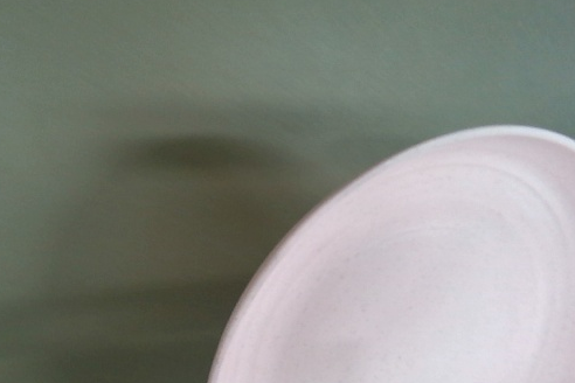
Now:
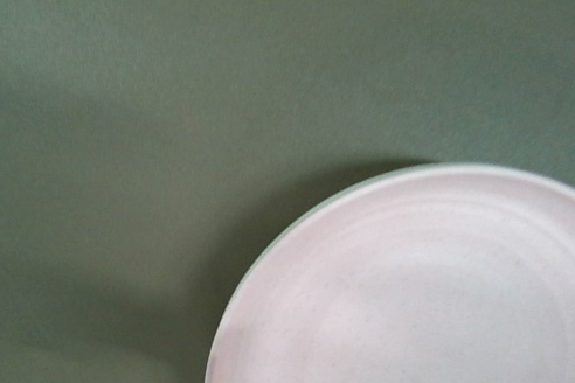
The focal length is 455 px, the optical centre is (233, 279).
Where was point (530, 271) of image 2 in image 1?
out of view
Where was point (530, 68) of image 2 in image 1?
out of view
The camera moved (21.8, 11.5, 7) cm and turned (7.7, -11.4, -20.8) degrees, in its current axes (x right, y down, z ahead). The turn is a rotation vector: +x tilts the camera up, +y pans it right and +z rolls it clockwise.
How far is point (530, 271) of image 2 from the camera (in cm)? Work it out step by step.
In image 1: out of view, so can't triangulate
Depth ≈ 19.8 cm
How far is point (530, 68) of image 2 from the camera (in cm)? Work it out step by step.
In image 1: out of view, so can't triangulate
Depth ≈ 18.8 cm
